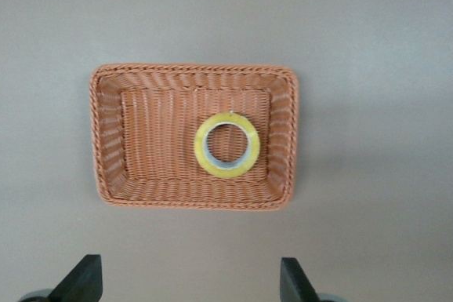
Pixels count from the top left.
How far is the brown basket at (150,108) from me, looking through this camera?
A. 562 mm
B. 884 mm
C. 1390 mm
A
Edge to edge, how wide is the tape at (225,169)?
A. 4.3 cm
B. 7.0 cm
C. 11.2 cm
C
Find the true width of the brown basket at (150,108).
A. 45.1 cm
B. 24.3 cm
B
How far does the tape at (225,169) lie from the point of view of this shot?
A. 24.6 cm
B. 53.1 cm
B
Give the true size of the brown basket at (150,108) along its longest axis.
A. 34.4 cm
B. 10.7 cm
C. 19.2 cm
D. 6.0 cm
A
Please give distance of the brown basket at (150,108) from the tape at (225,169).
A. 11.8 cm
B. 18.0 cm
B
